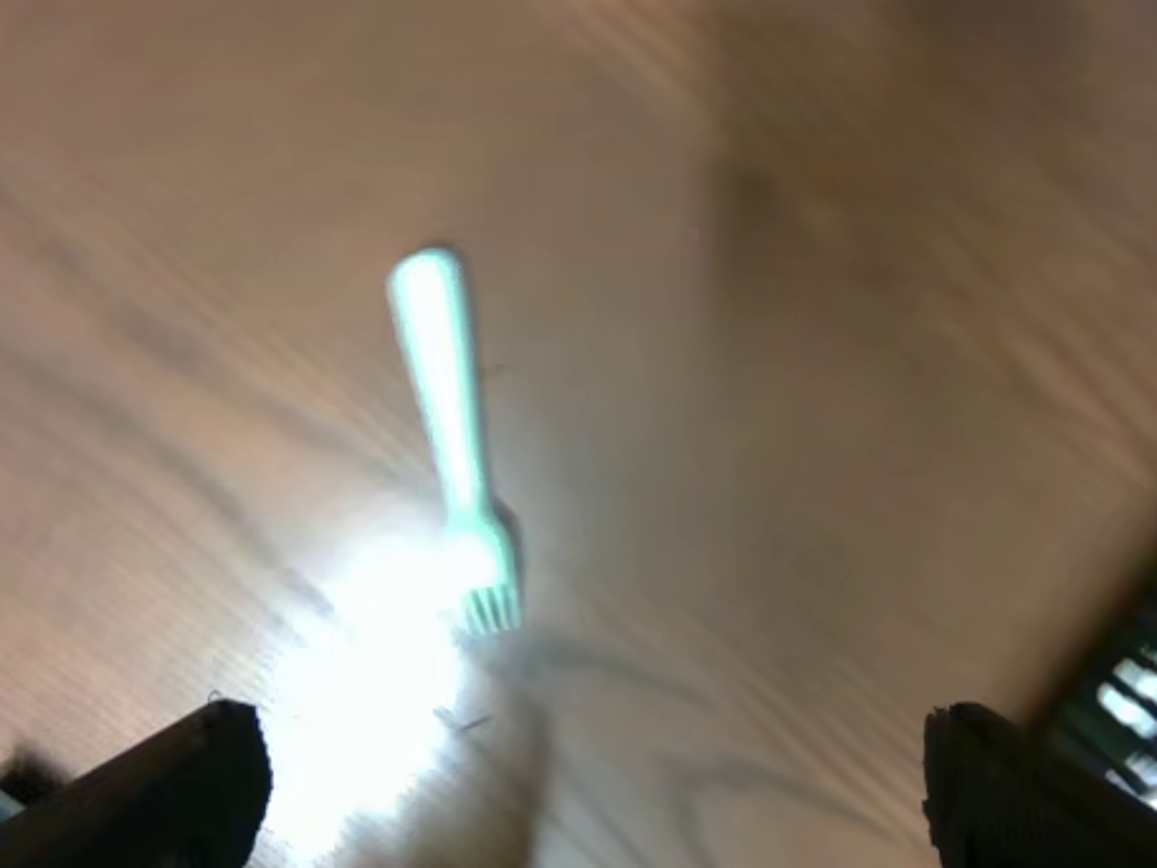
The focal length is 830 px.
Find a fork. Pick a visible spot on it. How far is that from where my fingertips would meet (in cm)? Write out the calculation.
Where the fingertips would meet: pixel (576, 748), depth ≈ 9.5 cm
Fork: pixel (429, 277), depth ≈ 33.0 cm
Ahead = object depth - fingertip depth = 33.0 - 9.5 = 23.5 cm
Right of the fingertips ≈ -6.1 cm
Down from the fingertips ≈ -10.6 cm
Distance = sqrt(ahead^2 + right^2 + down^2) = sqrt(23.5^2 + (-6.1)^2 + (-10.6)^2) = 26.5 cm
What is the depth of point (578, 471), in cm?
34.1
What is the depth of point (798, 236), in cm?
32.8
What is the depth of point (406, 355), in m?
0.338
